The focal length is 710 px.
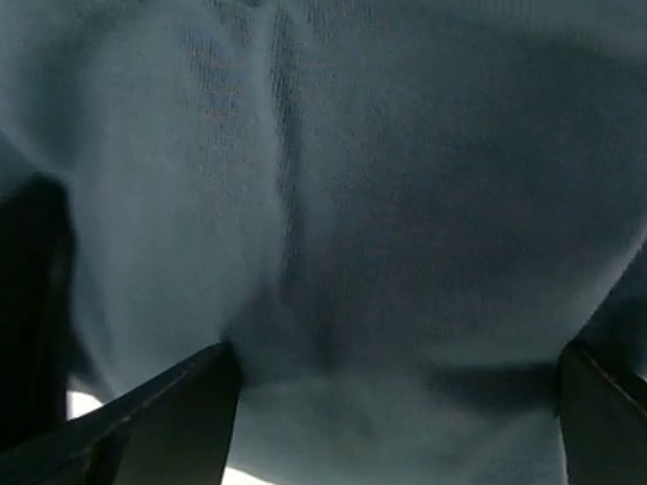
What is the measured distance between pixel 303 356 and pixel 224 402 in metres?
0.02

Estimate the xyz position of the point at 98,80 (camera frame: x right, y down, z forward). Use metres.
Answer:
(-0.042, -0.031, 0.141)

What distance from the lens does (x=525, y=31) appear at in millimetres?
97

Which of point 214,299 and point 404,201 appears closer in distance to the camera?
point 404,201

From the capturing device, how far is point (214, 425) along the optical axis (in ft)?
0.43

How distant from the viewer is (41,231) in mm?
171

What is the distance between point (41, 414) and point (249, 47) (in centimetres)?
10.3

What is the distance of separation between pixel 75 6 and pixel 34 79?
0.02 m

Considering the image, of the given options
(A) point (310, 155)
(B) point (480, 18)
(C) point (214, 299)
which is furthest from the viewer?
(C) point (214, 299)

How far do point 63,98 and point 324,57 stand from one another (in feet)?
0.20

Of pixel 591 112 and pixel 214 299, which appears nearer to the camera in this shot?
pixel 591 112

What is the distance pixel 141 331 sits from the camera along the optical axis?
0.538ft

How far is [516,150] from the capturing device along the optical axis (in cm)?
10.9

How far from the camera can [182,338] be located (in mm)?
156

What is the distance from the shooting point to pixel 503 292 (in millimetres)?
120

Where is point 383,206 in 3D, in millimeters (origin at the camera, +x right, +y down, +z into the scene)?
(10, -6, 119)

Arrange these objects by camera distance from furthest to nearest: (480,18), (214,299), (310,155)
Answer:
(214,299) > (310,155) > (480,18)

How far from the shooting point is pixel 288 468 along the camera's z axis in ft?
0.53

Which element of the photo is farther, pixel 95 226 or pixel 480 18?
pixel 95 226

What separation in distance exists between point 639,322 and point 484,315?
32 mm

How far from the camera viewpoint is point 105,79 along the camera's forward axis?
14.0 cm

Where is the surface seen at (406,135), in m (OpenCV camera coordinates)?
(0.013, -0.017, 0.112)

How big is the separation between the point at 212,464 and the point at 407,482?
4.5 centimetres
